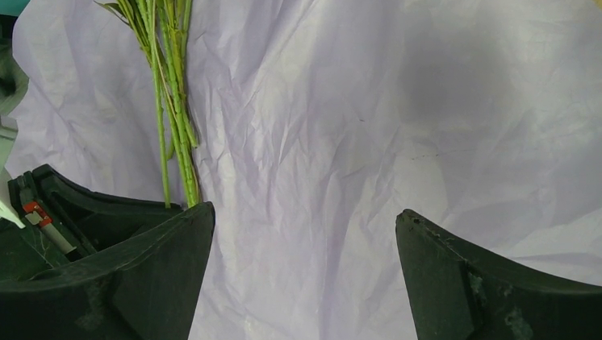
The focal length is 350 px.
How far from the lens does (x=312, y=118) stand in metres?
0.231

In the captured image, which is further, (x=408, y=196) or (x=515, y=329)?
(x=408, y=196)

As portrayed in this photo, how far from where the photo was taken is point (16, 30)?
381 millimetres

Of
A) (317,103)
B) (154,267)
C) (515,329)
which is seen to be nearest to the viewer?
(515,329)

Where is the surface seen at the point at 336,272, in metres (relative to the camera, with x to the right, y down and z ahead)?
(0.026, 0.077, 0.260)

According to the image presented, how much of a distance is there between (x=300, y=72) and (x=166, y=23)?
0.454ft

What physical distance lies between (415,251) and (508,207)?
84mm

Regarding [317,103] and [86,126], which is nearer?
[317,103]

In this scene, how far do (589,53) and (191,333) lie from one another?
0.438 meters

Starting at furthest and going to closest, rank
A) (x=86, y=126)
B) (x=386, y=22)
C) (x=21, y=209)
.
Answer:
(x=86, y=126)
(x=21, y=209)
(x=386, y=22)

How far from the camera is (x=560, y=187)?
15.9 centimetres

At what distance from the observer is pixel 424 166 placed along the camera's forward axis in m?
0.191

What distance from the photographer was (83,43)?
1.201ft

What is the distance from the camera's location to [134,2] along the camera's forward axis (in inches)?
11.38

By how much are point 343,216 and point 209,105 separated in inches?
5.82

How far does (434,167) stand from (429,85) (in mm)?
44

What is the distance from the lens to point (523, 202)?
168 millimetres

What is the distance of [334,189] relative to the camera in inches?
9.27

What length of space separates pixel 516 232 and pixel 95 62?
401 millimetres

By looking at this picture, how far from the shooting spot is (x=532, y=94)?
156mm

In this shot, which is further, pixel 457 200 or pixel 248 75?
pixel 248 75

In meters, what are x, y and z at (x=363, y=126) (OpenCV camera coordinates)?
(0.037, -0.026, 0.206)

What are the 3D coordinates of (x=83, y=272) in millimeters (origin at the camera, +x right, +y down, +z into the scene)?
(-47, 22, 75)
